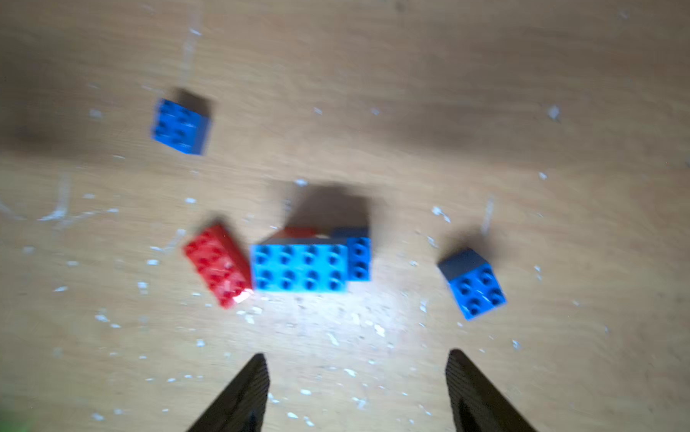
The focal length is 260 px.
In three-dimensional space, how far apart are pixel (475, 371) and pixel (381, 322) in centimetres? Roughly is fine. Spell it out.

Sixteen centimetres

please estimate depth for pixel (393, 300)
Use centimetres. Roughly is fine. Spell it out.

Twenty-three centimetres

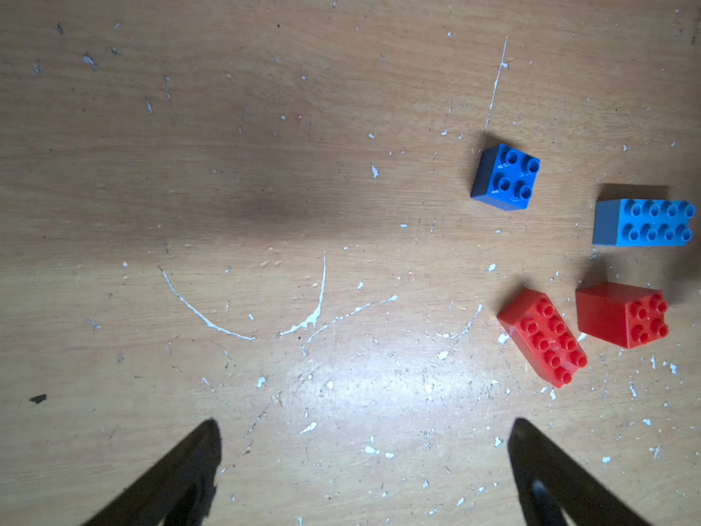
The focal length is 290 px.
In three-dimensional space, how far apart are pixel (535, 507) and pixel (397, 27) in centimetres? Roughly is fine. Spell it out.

Twenty-three centimetres

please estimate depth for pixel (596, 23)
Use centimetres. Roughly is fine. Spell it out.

Twenty-one centimetres

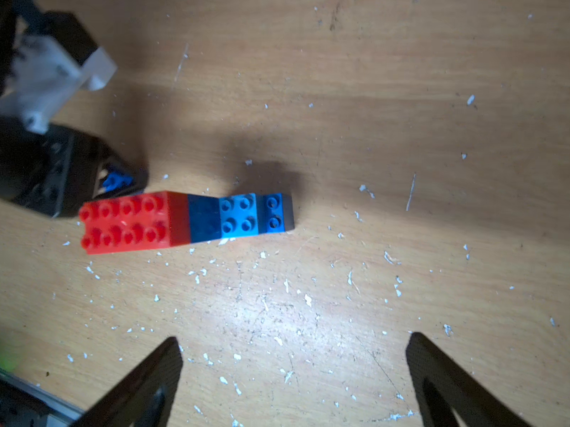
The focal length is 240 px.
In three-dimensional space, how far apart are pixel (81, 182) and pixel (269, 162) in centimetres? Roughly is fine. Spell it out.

Sixteen centimetres

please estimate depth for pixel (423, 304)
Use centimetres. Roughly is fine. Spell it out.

Twenty-one centimetres

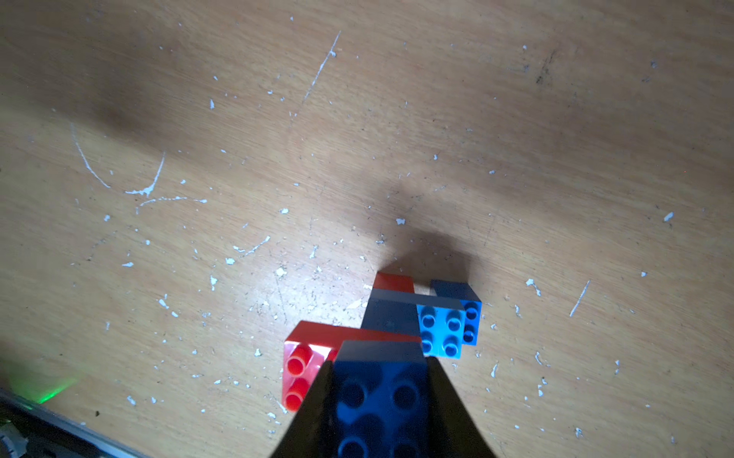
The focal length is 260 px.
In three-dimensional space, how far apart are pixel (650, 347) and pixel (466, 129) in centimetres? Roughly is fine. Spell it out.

Twenty-three centimetres

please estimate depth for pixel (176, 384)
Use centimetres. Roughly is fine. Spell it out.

Twenty-six centimetres

